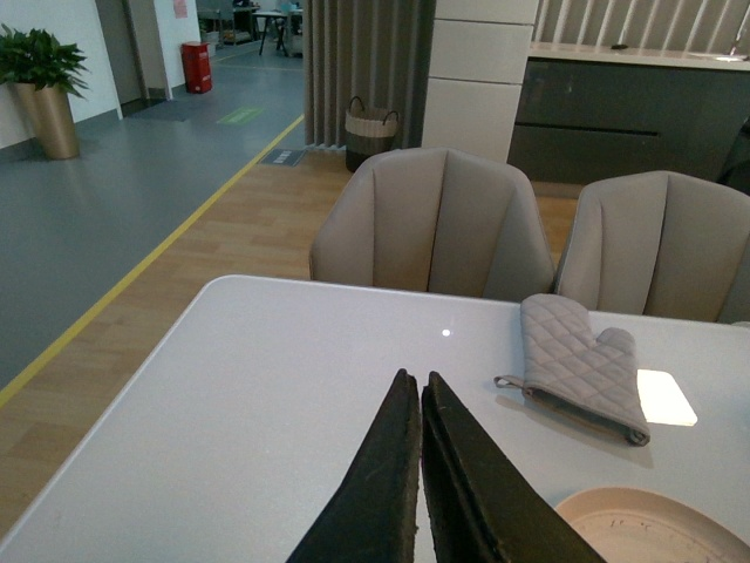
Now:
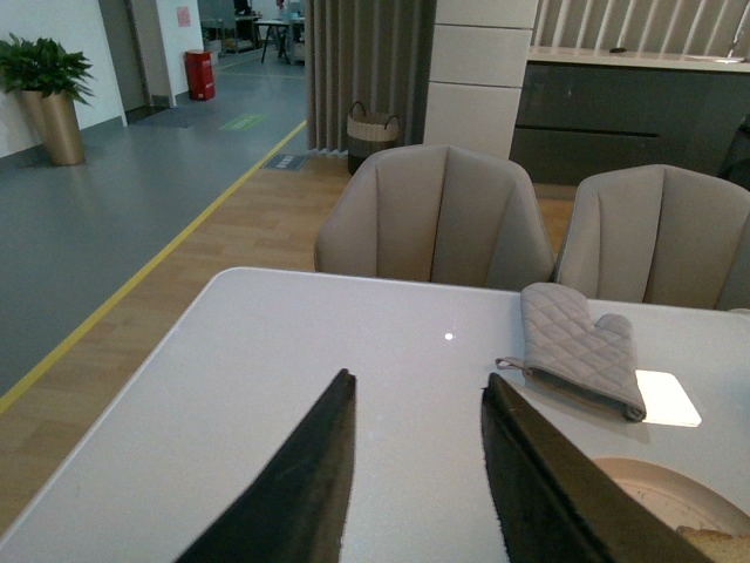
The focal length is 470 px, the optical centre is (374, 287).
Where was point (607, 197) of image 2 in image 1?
[610, 205]
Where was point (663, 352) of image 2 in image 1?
[666, 369]
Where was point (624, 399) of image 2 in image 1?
[626, 422]
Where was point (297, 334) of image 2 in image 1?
[290, 348]
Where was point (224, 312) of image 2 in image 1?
[216, 323]
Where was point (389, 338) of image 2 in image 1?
[385, 352]
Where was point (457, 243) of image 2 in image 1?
[456, 249]
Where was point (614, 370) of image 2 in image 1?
[617, 389]
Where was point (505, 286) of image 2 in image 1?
[505, 297]
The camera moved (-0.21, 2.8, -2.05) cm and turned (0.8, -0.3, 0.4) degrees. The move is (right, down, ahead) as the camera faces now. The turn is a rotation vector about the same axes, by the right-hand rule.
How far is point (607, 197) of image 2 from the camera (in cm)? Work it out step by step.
Same point in image 1: (610, 205)
Lens distortion: small
With the camera's turn undone = (610, 205) rotated by (-0.8, 0.3, -0.4) degrees = (612, 210)
Shift in y = 210 - 197 = 13 px
Pixels from centre = 210 - 287 = -77 px
Depth = (focal length * move down - pixels from centre * move ahead) / shift = (470 * 2.8 - (-77) * (-2.05)) / 13 = (1316 - 157.85) / 13 = 1158.15 / 13 = 89.1 cm
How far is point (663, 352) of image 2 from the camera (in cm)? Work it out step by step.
Same point in image 1: (666, 369)
Lens distortion: small
With the camera's turn undone = (666, 369) rotated by (-0.8, 0.3, -0.4) degrees = (671, 374)
Shift in y = 374 - 352 = 22 px
Pixels from centre = 374 - 287 = 87 px
Depth = (focal length * move down - pixels from centre * move ahead) / shift = (470 * 2.8 - 87 * (-2.05)) / 22 = (1316 - (-178.35)) / 22 = 1494.35 / 22 = 67.9 cm
